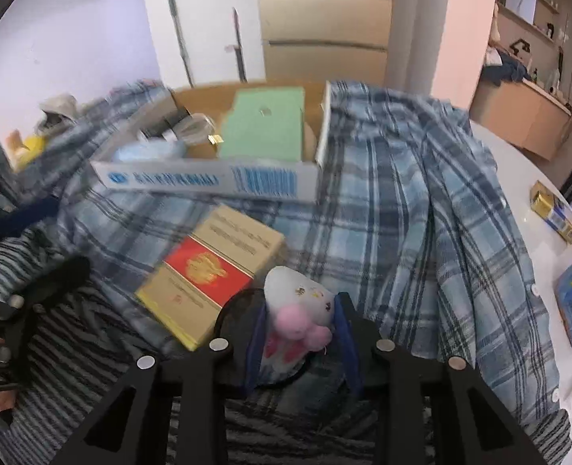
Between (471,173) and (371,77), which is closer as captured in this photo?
(471,173)

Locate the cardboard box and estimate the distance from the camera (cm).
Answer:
(203,178), 19.1 cm

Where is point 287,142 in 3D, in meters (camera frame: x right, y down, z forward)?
(0.001, -0.072, 0.189)

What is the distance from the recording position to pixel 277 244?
14.6 centimetres

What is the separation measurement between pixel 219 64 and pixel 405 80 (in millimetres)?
1211

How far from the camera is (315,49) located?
791mm

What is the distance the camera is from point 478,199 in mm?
151

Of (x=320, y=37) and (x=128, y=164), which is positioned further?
(x=320, y=37)

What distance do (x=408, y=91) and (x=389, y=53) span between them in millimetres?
274

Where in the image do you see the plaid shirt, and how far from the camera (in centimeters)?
(399,208), 18.7 centimeters

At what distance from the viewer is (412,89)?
1.102 meters

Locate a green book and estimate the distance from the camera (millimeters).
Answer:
(263, 128), 197 millimeters

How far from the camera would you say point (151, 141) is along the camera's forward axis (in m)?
0.211

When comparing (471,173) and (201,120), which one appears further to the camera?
(201,120)

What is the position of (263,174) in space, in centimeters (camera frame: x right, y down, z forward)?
(-1.7, -4.3, 17.7)

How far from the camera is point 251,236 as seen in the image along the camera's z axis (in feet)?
0.493

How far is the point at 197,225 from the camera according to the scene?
19.0 centimetres

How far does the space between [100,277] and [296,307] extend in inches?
6.32

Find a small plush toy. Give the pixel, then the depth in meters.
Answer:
[299, 308], 0.102 meters

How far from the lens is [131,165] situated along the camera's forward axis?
0.189m

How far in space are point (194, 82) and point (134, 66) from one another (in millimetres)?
1802

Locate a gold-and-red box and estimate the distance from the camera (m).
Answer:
(211, 272), 0.136 m
